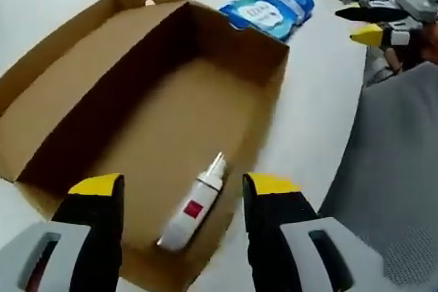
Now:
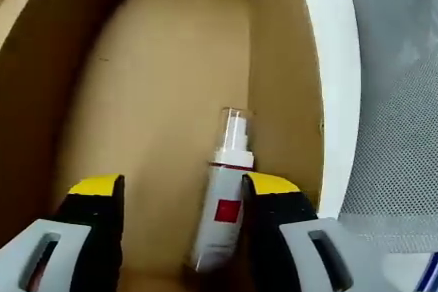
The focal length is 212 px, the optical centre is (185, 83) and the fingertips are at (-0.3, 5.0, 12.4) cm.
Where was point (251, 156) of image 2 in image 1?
[221, 183]
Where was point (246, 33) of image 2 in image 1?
[250, 111]
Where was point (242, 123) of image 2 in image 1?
[223, 163]
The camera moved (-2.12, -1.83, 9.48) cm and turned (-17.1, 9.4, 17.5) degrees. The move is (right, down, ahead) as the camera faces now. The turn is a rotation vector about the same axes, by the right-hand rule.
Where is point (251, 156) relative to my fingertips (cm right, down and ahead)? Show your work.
Match in image 1: (221, 183)
Lens distortion: too large to triangulate
Estimated depth ≈ 13.0 cm
Right of the camera ≈ 4.4 cm
Down from the camera ≈ 4.8 cm
Offset = (right, down, depth) − fingertips = (4.4, 4.8, 13.0) − (-0.3, 5.0, 12.4) = (4.7, -0.2, 0.6) cm
Between the fingers? maybe
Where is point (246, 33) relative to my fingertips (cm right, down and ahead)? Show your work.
Match in image 1: (250, 111)
Lens distortion: small
With the camera's turn undone = (250, 111) rotated by (17.1, -9.4, -17.5) degrees = (210, 33)
Shift in x = 210 − 246 = -36 px
Pixels from centre = 210 − 185 = 25 px
Depth = (focal length × move right − pixels from centre × move ahead) ÷ shift = (212 × (-2.12) − 25 × 9.48) ÷ (-36) = (-449.44 − 237) ÷ (-36) = -686.44 ÷ (-36) = 19.1 cm
Right of the camera ≈ 5.7 cm
Down from the camera ≈ -4.7 cm
Offset = (right, down, depth) − fingertips = (5.7, -4.7, 19.1) − (-0.3, 5.0, 12.4) = (6.0, -9.7, 6.7) cm
Between the fingers? no
